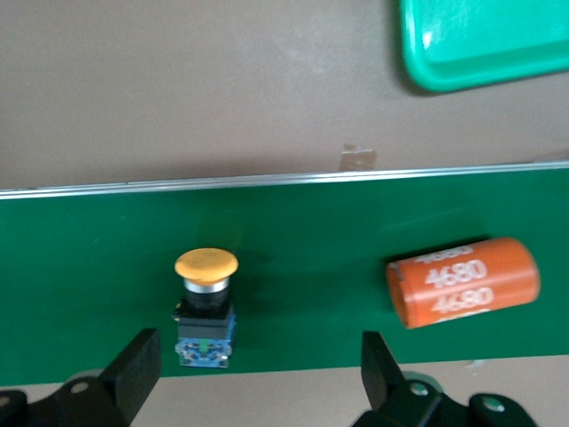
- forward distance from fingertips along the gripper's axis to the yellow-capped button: 2.4 inches.
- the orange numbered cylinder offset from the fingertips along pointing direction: 2.2 inches.
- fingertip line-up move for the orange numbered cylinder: 4.9 inches right, 0.4 inches up.
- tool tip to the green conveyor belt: 3.4 inches.
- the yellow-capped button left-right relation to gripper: Left.
